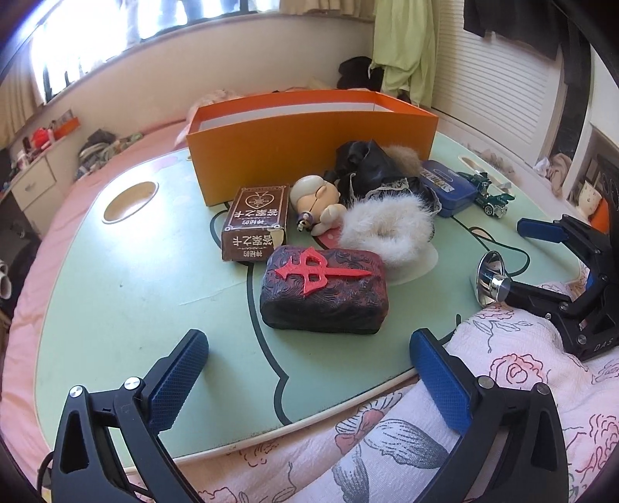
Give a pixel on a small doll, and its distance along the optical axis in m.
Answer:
(317,197), 0.148 m

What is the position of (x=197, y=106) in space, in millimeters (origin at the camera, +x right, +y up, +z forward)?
(-489, 687, 802)

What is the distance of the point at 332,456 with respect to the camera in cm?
7.7

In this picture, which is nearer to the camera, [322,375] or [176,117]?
[322,375]

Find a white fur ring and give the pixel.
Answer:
(387, 228)

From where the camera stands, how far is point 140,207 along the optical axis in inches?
7.81

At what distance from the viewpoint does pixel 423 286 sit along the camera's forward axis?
0.458 ft

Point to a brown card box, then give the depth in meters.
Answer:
(255, 224), 0.140 meters

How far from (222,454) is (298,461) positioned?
3.5cm

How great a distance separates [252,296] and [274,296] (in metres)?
0.034

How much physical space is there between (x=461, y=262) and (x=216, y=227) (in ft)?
0.615

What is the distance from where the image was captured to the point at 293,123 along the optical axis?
15.6cm

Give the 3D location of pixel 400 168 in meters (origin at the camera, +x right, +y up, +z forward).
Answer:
(0.069, 0.073, 0.164)

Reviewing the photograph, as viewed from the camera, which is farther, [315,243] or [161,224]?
[161,224]

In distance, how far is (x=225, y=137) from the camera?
5.73 inches

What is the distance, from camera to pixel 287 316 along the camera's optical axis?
0.112 m

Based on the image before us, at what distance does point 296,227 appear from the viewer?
169mm

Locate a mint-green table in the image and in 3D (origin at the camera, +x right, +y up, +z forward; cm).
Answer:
(135, 290), at (-12.1, -1.9, 13.5)

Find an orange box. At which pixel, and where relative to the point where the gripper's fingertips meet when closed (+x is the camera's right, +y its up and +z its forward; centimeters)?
[310, 128], offset (0.1, 13.8, 3.2)

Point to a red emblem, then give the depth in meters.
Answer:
[316,271], 0.110 meters

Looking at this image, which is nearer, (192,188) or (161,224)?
(161,224)

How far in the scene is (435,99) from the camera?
31.58 inches

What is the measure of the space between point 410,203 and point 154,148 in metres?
1.069
